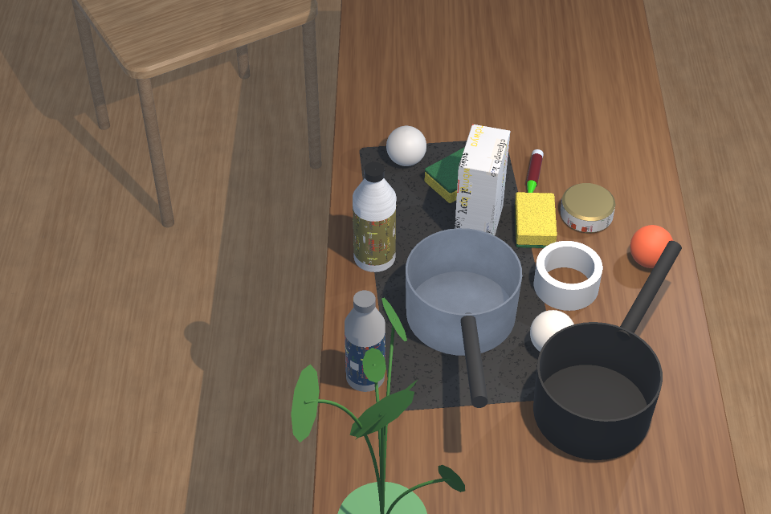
depth of the pot near (463,287): 2.0 m
range to the spot at (463,242): 2.0 m
spatial distance the spot at (584,259) to the box near (482,179): 0.2 m
